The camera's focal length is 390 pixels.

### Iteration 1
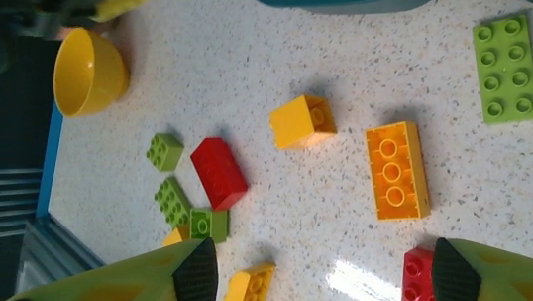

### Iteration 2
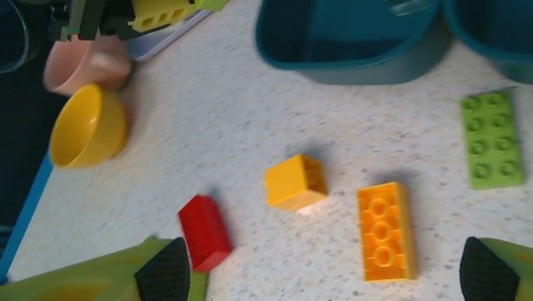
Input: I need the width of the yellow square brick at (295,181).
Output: 5.3cm
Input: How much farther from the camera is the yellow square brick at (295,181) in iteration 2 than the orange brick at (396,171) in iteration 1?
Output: 4.2cm
